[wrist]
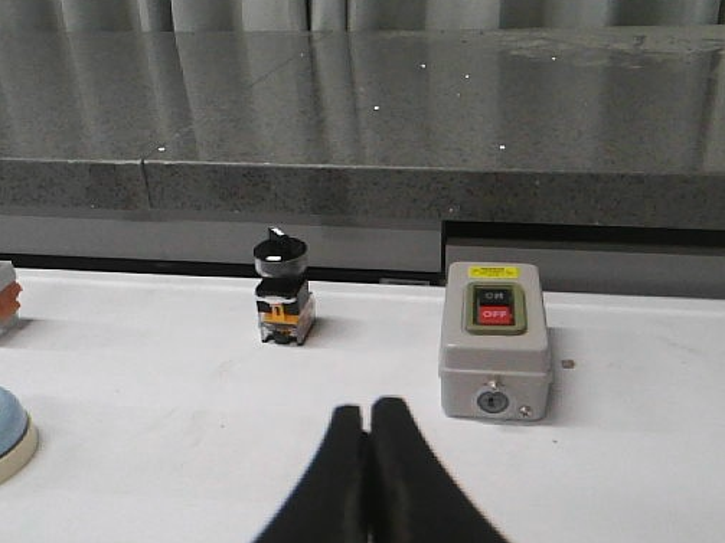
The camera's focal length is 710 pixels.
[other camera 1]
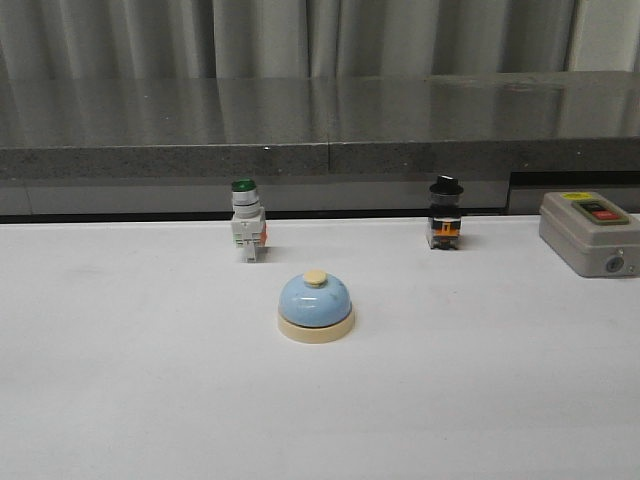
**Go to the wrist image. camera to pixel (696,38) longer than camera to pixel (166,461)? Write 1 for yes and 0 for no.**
1

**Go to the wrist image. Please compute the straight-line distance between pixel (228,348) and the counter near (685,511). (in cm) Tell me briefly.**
As the crow flies, pixel (228,348) to the counter near (685,511) is 28.3 centimetres.

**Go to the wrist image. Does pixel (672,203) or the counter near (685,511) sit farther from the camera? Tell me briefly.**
Measured from the camera, the farther of pixel (672,203) and the counter near (685,511) is pixel (672,203).

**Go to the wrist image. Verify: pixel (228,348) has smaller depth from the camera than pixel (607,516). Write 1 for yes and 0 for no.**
0

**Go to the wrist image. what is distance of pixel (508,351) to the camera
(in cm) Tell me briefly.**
Along the camera's viewing axis, pixel (508,351) is 37.1 centimetres out.

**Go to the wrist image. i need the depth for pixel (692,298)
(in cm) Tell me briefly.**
The range from the camera to pixel (692,298) is 51.1 centimetres.

